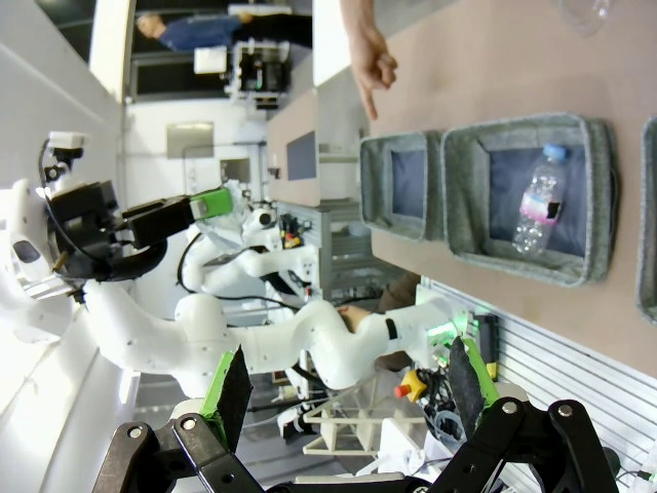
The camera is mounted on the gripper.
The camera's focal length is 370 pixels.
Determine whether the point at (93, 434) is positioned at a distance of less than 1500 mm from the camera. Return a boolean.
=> False
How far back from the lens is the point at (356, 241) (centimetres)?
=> It's 233.1 cm away.
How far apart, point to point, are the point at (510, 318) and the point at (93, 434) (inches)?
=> Somewhere around 134.9 in.
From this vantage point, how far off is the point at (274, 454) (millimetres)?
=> Its depth is about 3349 mm.
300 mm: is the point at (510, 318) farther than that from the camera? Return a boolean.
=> True
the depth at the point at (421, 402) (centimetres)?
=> Close to 112.9 cm.
